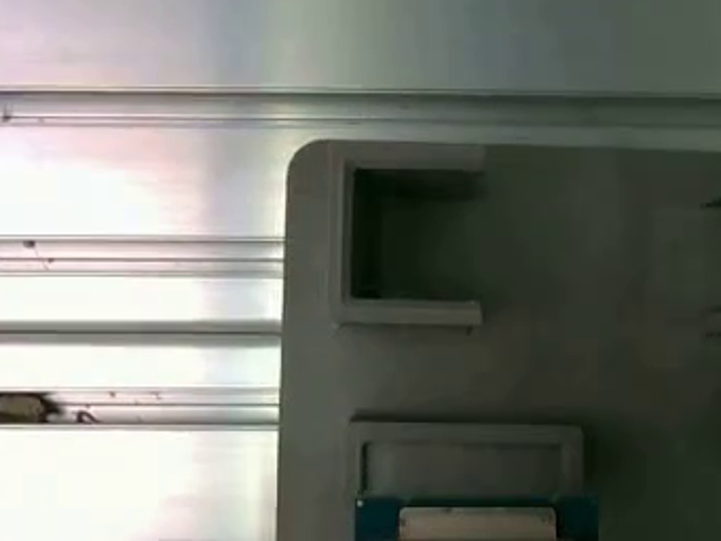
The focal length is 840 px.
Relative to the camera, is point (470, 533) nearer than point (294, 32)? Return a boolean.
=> True
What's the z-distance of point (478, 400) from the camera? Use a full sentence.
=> The photo places point (478, 400) at a depth of 21.1 cm.
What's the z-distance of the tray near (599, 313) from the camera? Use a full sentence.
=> The camera is separated from the tray near (599, 313) by 21.1 cm.
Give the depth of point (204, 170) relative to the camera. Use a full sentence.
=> The z-distance from the camera to point (204, 170) is 22.5 cm.
